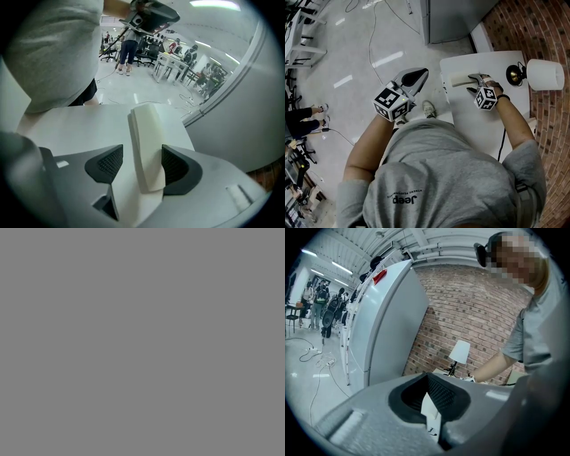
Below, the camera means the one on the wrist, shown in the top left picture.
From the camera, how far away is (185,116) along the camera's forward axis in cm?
135.6

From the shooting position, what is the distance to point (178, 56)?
1.442m

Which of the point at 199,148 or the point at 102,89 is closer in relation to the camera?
the point at 199,148

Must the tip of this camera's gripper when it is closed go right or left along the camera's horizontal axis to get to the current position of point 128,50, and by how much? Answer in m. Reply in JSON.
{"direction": "left", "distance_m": 0.325}

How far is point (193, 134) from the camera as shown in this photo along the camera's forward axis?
43.4 cm

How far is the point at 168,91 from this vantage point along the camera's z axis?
5.794 ft

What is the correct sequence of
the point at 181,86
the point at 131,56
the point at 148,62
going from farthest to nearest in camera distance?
the point at 148,62 → the point at 181,86 → the point at 131,56

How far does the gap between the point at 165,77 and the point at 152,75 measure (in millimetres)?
598

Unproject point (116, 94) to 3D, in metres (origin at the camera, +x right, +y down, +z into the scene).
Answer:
(-0.484, -0.341, 1.204)

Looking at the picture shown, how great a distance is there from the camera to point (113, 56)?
2.242 metres

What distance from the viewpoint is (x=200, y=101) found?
212.9 cm

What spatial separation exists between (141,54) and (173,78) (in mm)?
1692

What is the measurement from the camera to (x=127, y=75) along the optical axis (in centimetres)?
170.5

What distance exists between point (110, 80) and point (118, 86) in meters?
0.303

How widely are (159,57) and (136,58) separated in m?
1.580

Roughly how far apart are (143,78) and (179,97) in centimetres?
118.2

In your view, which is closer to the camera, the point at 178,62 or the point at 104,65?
the point at 178,62

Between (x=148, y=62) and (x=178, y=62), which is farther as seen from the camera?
(x=148, y=62)

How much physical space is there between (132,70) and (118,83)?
971mm

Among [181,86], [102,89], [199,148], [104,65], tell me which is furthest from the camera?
[181,86]

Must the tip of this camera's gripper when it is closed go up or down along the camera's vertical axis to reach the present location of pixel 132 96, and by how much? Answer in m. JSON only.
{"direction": "up", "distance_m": 0.371}

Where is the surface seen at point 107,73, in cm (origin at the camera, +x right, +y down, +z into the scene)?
(-92.7, -106.2, 156.5)

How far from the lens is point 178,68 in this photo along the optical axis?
1.725 metres

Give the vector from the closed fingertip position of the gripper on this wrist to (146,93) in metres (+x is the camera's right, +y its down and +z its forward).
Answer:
(0.111, -0.469, 1.334)

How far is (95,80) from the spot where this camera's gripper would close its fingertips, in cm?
177.9

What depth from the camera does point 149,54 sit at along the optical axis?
237.1 cm

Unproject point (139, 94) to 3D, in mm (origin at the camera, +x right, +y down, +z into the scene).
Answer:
(-50, -374, 1366)
